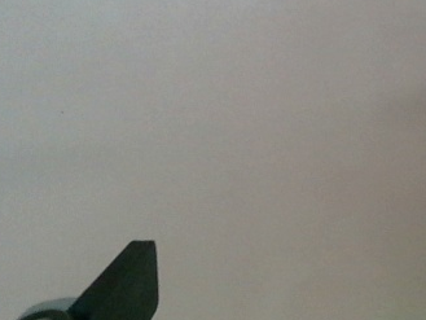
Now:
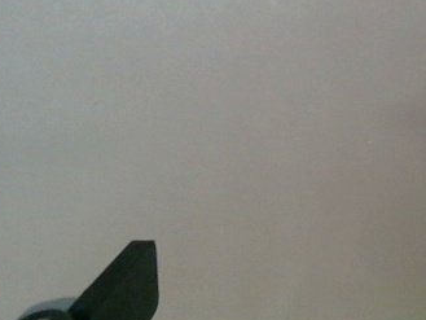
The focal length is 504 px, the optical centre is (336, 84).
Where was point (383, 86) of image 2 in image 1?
[363, 78]
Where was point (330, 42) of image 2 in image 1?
[304, 35]
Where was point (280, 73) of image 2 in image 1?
[253, 70]
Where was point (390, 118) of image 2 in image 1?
[371, 112]
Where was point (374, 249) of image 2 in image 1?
[363, 248]
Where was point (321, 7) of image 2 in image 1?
out of view
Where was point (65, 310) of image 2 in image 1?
on the gripper
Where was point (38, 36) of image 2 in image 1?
out of view
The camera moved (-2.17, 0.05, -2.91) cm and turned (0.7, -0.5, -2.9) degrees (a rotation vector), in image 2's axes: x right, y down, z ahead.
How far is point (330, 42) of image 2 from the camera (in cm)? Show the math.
In image 1: (304, 35)
Lens distortion: small
Without the rotation = (304, 35) rotated by (-0.7, 0.5, 2.9) degrees = (311, 40)
Shift in x = 311 - 330 = -19 px
Pixels from centre = 311 - 336 = -25 px
Depth = (focal length × move right - pixels from centre × move ahead) / shift = (504 × (-2.17) - (-25) × (-2.91)) / (-19) = (-1093.68 - 72.75) / (-19) = -1166.43 / (-19) = 61.4 cm
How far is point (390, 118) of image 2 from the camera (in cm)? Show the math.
In image 1: (371, 112)
Lens distortion: small
Without the rotation = (371, 112) rotated by (-0.7, 0.5, 2.9) degrees = (374, 120)
Shift in x = 374 - 390 = -16 px
Pixels from centre = 374 - 336 = 38 px
Depth = (focal length × move right - pixels from centre × move ahead) / shift = (504 × (-2.17) - 38 × (-2.91)) / (-16) = (-1093.68 - (-110.58)) / (-16) = -983.1 / (-16) = 61.4 cm
